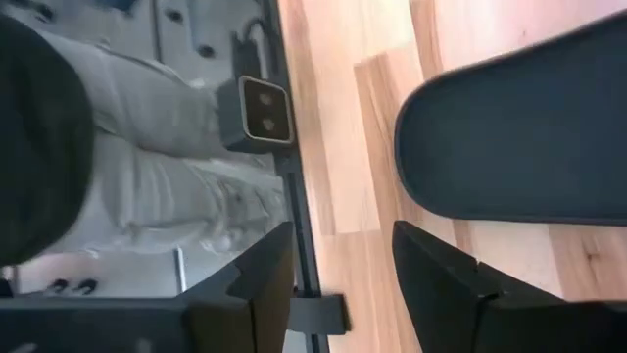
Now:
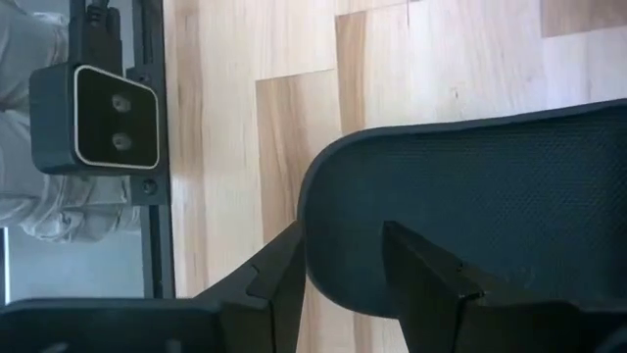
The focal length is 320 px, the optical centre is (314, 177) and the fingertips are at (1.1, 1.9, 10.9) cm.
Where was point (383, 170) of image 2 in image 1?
[460, 103]
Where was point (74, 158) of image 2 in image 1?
[245, 135]
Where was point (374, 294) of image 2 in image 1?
[466, 206]
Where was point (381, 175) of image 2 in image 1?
[459, 108]
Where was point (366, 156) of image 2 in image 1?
[444, 96]
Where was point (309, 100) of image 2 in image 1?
[396, 69]
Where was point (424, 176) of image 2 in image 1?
[497, 101]
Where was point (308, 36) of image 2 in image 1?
[389, 21]
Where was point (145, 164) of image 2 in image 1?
[283, 138]
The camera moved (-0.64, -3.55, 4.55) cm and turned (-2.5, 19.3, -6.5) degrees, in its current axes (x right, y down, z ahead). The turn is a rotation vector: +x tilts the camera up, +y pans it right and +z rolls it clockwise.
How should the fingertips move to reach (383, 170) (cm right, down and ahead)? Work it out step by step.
Same point in image 1: (460, 103)
Lens distortion: small
Without the rotation = (460, 103) rotated by (2.5, -19.3, 6.5) degrees = (352, 105)
Shift in y = 105 - 170 = -65 px
Pixels from centre = 105 - 177 = -72 px
Depth = (focal length × move down - pixels from centre × move ahead) / shift = (320 × (-3.55) - (-72) × 4.55) / (-65) = (-1136 - (-327.6)) / (-65) = -808.4 / (-65) = 12.4 cm
Right of the camera = (x - centre x) × depth / focal length = (383 - 314) × 12.4 / 320 = 2.7 cm
Down from the camera = (y - centre y) × depth / focal length = (170 - 177) × 12.4 / 320 = -0.3 cm
From the fingertips = (right, down, depth) - fingertips = (2.7, -0.3, 12.4) - (1.1, 1.9, 10.9) = (1.6, -2.2, 1.5) cm
Is that point where the fingertips would close? no
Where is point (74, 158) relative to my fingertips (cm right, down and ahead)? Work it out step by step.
Same point in image 1: (245, 135)
Lens distortion: small
Without the rotation = (245, 135) rotated by (2.5, -19.3, 6.5) degrees = (125, 98)
Shift in y = 98 - 158 = -60 px
Pixels from centre = 98 - 177 = -79 px
Depth = (focal length × move down - pixels from centre × move ahead) / shift = (320 × (-3.55) - (-79) × 4.55) / (-60) = (-1136 - (-359.45)) / (-60) = -776.55 / (-60) = 12.9 cm
Right of the camera ≈ -9.8 cm
Down from the camera ≈ -0.8 cm
From the fingertips = (right, down, depth) - fingertips = (-9.8, -0.8, 12.9) - (1.1, 1.9, 10.9) = (-10.9, -2.7, 2.0) cm
Is that point where the fingertips would close? no
